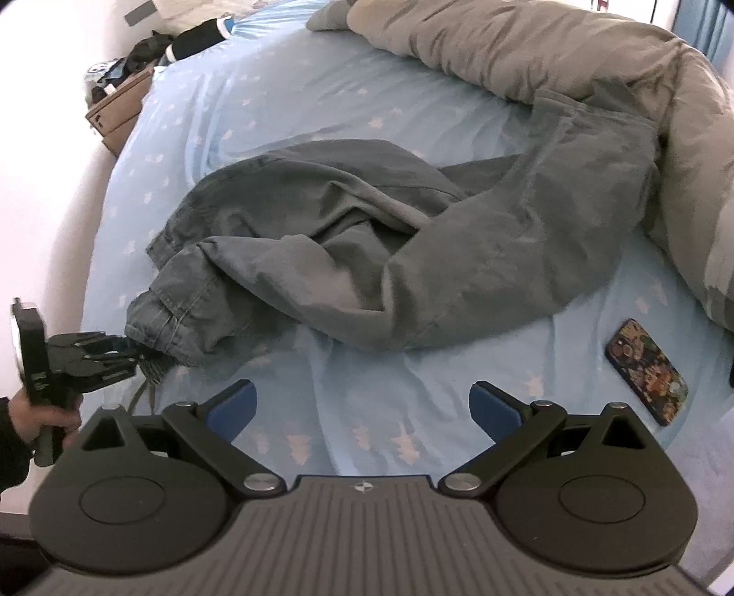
The grey duvet at pixel (551,55) sits 14 inches from the camera.
The point at (417,108) sits 20 inches from the camera.
The point at (292,121) sits 21 inches from the camera.
The phone at pixel (647,372) sits 11 inches from the camera.
The light blue bed sheet at pixel (358,413) sits 12 inches from the camera.
The cardboard box at pixel (119,106) sits 39 inches from the camera.
